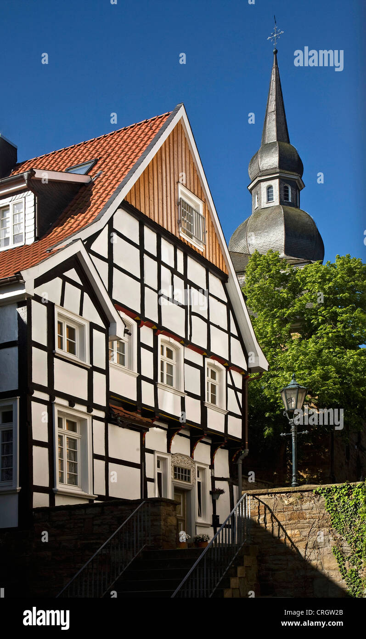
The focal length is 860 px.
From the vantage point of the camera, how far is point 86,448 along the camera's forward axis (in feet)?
55.2

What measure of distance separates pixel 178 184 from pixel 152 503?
10.2 m

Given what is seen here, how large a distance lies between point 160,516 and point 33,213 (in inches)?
291

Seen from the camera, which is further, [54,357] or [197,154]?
[197,154]

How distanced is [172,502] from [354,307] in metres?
17.7

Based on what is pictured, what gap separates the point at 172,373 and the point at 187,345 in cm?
93

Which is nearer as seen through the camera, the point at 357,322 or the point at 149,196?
the point at 149,196

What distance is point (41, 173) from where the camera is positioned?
740 inches

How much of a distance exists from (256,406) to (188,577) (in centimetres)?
1661

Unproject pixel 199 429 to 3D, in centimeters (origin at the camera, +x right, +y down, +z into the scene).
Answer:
(42, 273, 2144)

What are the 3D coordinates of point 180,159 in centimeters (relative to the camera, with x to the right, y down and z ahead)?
(-6, -421, 2273)

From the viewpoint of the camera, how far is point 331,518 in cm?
1511

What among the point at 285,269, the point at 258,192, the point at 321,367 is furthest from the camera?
the point at 258,192

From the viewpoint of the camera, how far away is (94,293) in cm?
1773

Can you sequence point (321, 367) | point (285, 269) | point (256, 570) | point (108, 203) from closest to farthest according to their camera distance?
point (256, 570), point (108, 203), point (321, 367), point (285, 269)

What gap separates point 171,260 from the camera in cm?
2162

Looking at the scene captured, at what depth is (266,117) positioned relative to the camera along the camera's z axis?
57.4m

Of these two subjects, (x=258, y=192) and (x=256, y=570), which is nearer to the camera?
(x=256, y=570)

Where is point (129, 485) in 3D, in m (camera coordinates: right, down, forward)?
(-1.14, 3.51, 18.28)

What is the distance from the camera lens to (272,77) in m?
58.6

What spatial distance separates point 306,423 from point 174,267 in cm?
1115

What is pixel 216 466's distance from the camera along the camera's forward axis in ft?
74.4

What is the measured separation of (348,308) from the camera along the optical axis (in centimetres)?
3064
